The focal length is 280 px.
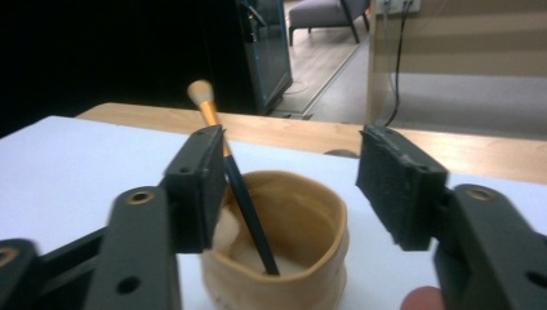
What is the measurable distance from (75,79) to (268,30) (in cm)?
109.5

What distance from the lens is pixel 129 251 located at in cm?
5.5

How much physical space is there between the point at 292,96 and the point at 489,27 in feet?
4.127

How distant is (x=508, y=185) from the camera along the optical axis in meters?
0.228

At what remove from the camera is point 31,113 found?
102.9 cm

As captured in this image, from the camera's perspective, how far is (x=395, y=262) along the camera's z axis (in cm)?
18.9

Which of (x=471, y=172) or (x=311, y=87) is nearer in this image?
(x=471, y=172)

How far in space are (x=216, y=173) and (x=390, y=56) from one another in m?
1.402

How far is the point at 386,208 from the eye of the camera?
9.1cm

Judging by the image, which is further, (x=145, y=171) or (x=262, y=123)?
(x=262, y=123)

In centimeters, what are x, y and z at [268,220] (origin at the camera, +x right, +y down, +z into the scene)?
(-0.2, 4.2, 18.3)

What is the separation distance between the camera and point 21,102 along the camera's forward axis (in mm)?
995

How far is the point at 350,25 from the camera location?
2.955 m

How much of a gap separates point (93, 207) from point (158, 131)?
15.2 centimetres

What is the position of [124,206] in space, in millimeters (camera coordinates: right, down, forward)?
(-36, 12, 68)

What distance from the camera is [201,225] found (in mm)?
80

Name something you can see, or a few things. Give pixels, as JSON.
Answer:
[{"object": "brush", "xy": [230, 167]}]

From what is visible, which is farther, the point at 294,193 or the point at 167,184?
the point at 294,193
